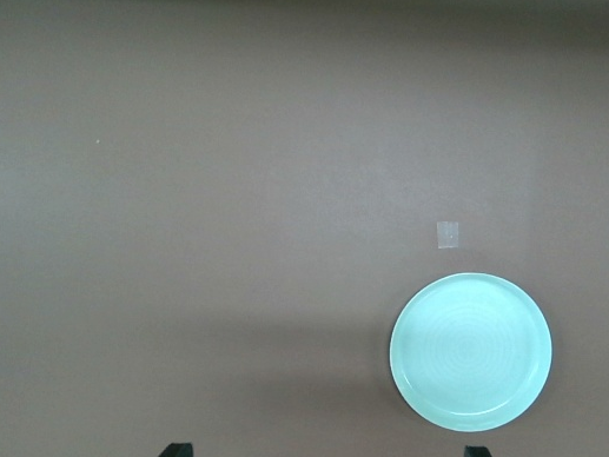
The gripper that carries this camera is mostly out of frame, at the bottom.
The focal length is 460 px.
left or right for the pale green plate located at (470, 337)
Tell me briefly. Should be right.
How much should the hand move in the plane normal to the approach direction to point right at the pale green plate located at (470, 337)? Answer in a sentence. It's 14.1 centimetres right and 3.3 centimetres down in the gripper's frame.
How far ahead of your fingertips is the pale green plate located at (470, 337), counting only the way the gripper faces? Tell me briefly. 36.7 centimetres more.
